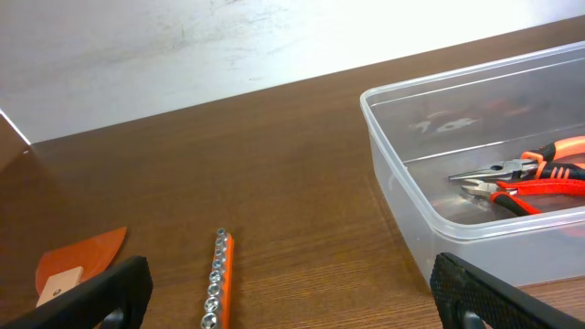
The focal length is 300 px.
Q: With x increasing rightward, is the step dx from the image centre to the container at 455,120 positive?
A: Yes.
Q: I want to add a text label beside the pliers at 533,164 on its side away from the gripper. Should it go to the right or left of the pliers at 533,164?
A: Right.
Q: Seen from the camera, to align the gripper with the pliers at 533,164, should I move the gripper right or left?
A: Right.
